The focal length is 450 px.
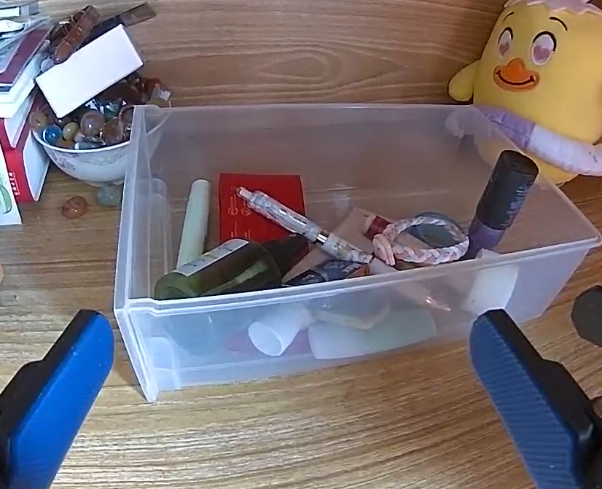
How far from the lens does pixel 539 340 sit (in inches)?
10.17

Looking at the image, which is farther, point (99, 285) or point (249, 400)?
point (99, 285)

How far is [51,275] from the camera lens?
0.256 meters

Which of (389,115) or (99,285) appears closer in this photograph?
(99,285)

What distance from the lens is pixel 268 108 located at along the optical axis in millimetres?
284

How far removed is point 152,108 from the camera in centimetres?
26.5

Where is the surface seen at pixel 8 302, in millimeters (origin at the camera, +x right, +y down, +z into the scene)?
(-180, 42, 234)

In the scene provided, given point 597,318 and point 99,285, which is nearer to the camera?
point 597,318

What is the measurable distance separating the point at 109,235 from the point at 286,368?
0.508 feet

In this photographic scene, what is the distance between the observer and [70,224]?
0.951ft

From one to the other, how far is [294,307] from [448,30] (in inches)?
13.81

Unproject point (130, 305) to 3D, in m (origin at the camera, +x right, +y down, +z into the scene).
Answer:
(-0.063, 0.024, 0.157)

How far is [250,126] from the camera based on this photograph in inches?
11.38

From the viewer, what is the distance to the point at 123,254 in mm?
174

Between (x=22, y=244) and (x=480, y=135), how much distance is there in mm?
348

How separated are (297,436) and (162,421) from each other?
66mm

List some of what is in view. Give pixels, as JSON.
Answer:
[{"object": "green glass bottle", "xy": [221, 272]}]

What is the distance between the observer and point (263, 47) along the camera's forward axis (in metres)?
0.360
